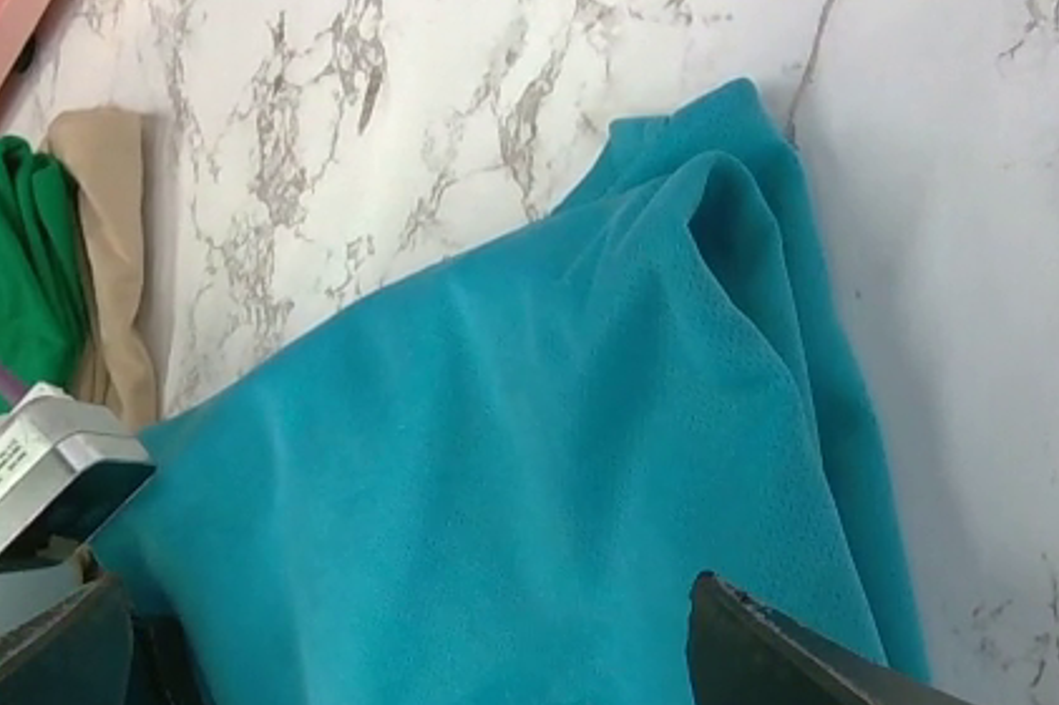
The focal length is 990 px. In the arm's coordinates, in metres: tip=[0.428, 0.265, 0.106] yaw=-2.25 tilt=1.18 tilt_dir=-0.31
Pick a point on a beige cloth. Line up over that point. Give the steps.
Beige cloth: pixel (99, 149)
Spot straight below the gripper: (607, 612)
Gap right in the image ≈ -0.202 m
Gap up in the image ≈ 0.170 m
Image right, in the arm's axes = (cos(yaw), sin(yaw)) = (cos(-2.25), sin(-2.25)) = (-0.628, -0.778)
Image up, in the arm's axes = (-sin(yaw), cos(yaw)) = (0.778, -0.628)
Move = gap right · image right + gap up · image up = -0.202 · (-0.628, -0.778) + 0.170 · (0.778, -0.628) = (0.259, 0.050) m
Goal = tip + move = (0.428, 0.265) + (0.259, 0.050) = (0.687, 0.315) m
Distance to move = √(0.259² + 0.050²) = 0.264 m
Lined up before moving (within 0.02 m)? 0.264 ≥ 0.02, so no
